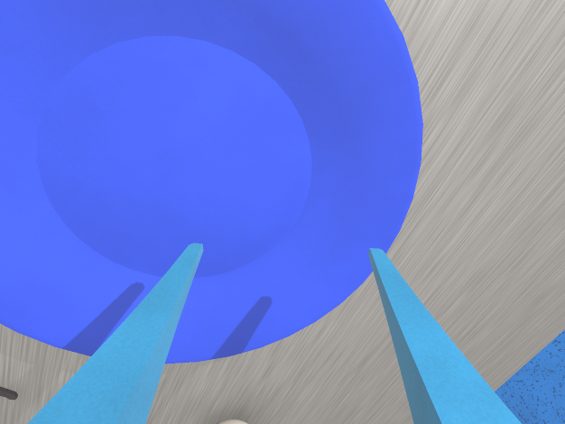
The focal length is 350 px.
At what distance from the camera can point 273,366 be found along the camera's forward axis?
0.25 metres

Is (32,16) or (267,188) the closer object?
(32,16)

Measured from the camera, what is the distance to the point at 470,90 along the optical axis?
0.547ft

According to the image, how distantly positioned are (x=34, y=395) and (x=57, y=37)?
0.22 metres

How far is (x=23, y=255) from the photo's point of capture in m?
0.16

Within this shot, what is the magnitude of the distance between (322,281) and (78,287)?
0.12 meters

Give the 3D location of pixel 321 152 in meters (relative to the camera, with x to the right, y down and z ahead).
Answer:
(0.019, -0.028, 0.163)

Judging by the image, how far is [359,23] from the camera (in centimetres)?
12.3

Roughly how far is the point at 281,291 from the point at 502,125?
14.8cm

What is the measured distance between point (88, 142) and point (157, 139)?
2.7cm

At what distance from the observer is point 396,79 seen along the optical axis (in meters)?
0.13

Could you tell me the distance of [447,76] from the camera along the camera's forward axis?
16.1 cm

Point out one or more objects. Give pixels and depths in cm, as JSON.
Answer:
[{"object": "plate", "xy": [180, 151], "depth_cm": 15.3}]

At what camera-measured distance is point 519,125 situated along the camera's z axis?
0.598ft

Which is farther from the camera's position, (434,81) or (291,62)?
(434,81)

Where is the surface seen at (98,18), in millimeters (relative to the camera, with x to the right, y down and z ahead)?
(-62, -66, 120)

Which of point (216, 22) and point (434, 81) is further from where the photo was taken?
point (434, 81)

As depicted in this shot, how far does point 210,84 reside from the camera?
0.14 m
